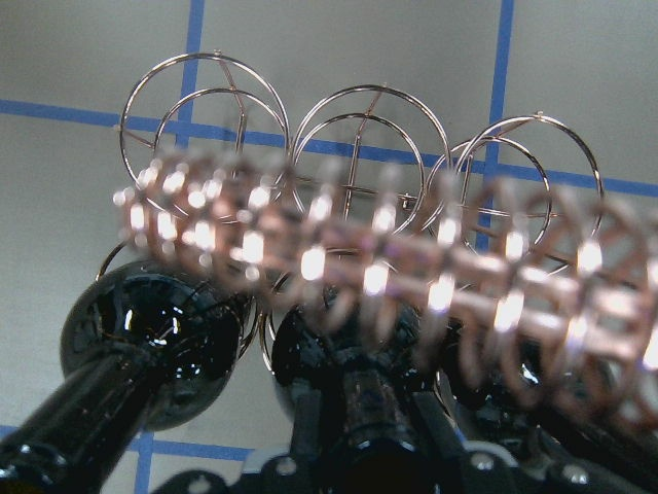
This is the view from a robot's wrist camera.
1. Looking at this photo, what's the depth of point 151,354?
1: 3.3 cm 2: 9.9 cm 3: 5.7 cm 4: 17.0 cm
4
2. how far away is point 424,459 from the camera in this shot
1: 18.1 cm 2: 28.4 cm 3: 11.5 cm
3
3. what depth is point 112,64 at
1: 16.9 cm 2: 8.2 cm 3: 34.9 cm 4: 72.0 cm
3
4. Which of point 564,478 or point 44,16 is the shorter distance from the camera?
1: point 564,478 2: point 44,16
1
5. Which is further off, point 12,458 or point 363,84?
1: point 12,458 2: point 363,84
2
6. Estimate the distance that separates point 12,458 and point 151,354.
1: 6.4 cm 2: 3.1 cm
1
7. Compute the norm of the vector from point 564,478 to point 424,459.
1: 3.1 cm 2: 6.0 cm
1
8. Find the real distance, not the image one, between point 112,64 and point 44,16.
1: 11.3 cm 2: 6.0 cm 3: 21.5 cm
2
